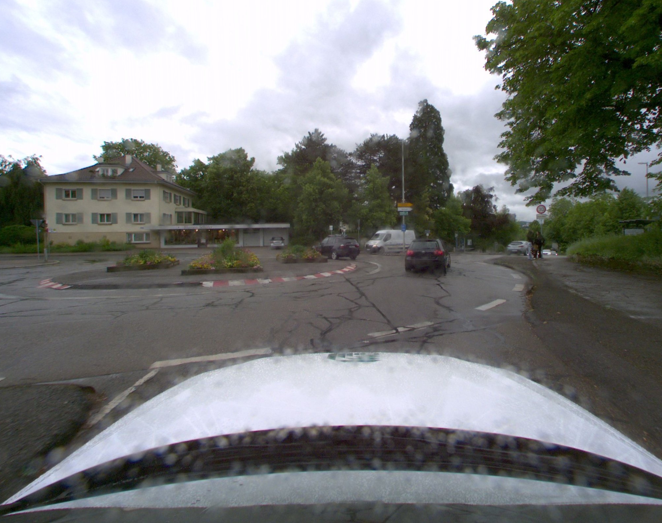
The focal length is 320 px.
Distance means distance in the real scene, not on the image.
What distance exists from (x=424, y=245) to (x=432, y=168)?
154 ft

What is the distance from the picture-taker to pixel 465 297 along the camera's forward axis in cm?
789

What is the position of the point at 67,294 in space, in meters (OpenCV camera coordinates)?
(-7.79, 0.93, 10.11)

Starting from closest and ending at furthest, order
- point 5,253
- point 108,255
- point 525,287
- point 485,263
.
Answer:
1. point 525,287
2. point 485,263
3. point 108,255
4. point 5,253

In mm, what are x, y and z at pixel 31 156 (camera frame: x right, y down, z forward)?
(-40899, -14389, 45172)

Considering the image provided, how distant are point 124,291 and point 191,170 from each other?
56.3 meters

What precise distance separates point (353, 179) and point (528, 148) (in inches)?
1589

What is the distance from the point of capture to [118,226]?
43.7 m

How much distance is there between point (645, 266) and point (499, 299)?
275 inches

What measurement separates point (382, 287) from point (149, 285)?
7.52m

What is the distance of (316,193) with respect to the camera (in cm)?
3587

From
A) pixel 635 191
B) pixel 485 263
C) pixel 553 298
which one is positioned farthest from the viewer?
pixel 635 191

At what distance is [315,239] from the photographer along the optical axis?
44.2m

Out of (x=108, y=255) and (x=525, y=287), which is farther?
(x=108, y=255)

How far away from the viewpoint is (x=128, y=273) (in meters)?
14.1

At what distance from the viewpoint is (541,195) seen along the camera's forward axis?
12246 millimetres

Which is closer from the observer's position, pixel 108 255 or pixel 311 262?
pixel 311 262

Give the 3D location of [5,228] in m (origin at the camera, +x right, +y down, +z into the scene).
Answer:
(-39.85, -4.18, 41.53)

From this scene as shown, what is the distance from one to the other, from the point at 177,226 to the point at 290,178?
18590mm

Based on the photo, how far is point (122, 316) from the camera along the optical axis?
6.84 metres

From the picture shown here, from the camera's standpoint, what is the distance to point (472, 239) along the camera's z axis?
173 feet

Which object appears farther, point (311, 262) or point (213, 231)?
point (213, 231)

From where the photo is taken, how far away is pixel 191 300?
26.9ft
